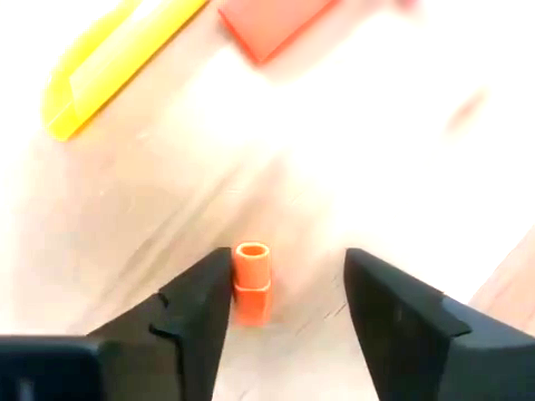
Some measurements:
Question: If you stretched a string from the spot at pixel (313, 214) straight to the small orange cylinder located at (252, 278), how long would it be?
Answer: ~2.5 cm

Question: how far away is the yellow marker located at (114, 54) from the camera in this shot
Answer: ~9.4 cm

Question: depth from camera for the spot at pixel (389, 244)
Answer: ~10.3 cm

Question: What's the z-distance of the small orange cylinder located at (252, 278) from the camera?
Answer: ~9.5 cm

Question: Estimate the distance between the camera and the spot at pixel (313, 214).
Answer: ~10.1 cm

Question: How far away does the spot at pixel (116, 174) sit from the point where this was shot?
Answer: ~9.7 cm

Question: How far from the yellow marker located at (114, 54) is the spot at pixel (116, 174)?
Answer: ~3.1 cm

